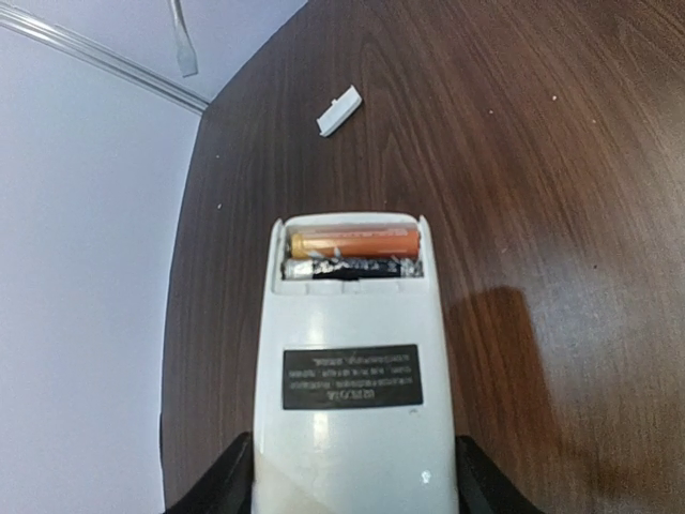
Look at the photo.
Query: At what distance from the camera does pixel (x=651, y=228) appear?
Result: about 126 millimetres
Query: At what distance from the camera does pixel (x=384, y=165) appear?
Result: about 255 millimetres
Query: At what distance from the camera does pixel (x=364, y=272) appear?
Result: about 113 millimetres
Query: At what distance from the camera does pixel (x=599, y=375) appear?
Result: about 129 millimetres
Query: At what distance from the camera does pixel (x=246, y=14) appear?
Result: about 527 millimetres
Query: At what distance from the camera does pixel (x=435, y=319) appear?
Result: about 100 millimetres
